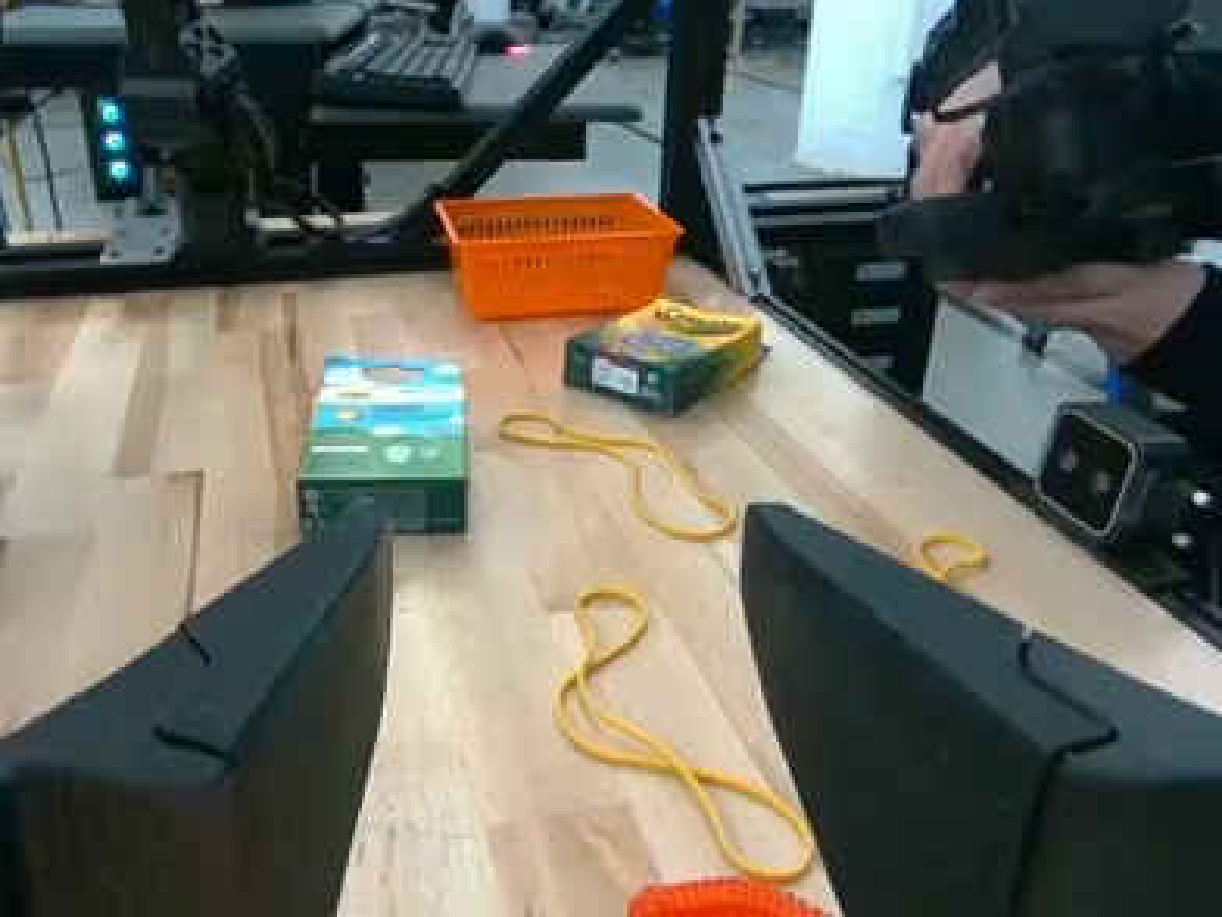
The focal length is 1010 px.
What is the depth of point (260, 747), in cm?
6.1
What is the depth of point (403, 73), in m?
1.11
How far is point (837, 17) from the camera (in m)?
3.44
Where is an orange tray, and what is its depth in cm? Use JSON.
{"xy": [559, 257], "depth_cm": 66.7}
